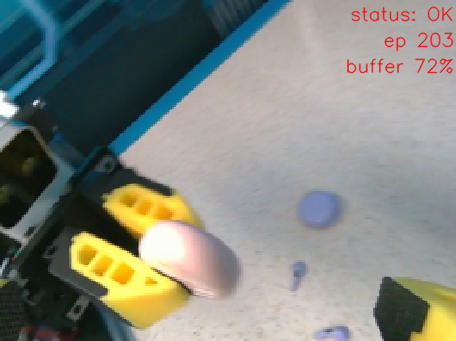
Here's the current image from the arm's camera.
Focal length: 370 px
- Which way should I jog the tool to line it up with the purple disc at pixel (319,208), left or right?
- right
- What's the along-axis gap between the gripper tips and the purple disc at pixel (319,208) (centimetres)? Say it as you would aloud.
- thirty-one centimetres
